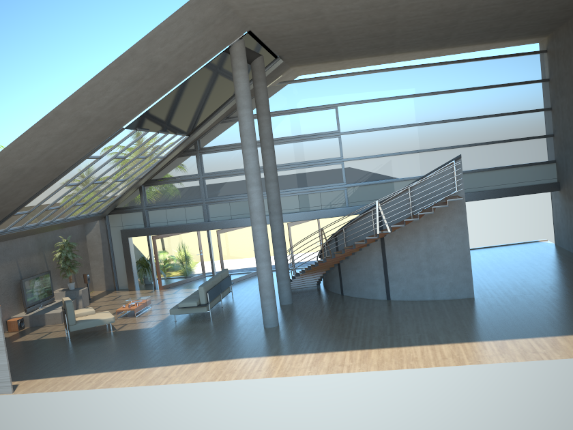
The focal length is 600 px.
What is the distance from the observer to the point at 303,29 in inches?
585

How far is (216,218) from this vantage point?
70.2 ft

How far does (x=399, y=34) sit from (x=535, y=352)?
9700 millimetres

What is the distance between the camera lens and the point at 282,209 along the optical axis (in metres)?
20.9

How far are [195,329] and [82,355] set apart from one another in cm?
278

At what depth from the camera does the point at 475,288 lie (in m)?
16.3

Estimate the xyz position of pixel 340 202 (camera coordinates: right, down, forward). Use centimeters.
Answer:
(183, -43, 2063)

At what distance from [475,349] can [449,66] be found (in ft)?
38.7

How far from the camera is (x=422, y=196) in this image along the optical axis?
602 inches

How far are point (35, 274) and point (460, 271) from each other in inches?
524

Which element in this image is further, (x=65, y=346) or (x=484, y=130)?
(x=484, y=130)

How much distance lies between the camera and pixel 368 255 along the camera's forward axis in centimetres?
1630

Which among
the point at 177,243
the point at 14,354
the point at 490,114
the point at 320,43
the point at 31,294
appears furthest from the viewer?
the point at 177,243

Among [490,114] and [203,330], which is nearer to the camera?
[203,330]

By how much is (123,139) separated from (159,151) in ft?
12.0

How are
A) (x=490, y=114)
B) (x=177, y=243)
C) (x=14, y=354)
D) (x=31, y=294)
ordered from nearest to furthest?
(x=14, y=354) < (x=31, y=294) < (x=490, y=114) < (x=177, y=243)

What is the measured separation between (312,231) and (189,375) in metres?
10.6

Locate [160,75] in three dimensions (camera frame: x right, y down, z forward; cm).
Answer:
(-274, -304, 1325)

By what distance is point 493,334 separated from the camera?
1209 centimetres

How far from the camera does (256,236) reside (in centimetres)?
1461

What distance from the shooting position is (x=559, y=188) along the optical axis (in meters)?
20.3

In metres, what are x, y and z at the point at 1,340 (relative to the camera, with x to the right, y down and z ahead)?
(-5.62, 2.47, 12.02)

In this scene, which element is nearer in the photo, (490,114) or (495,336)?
(495,336)
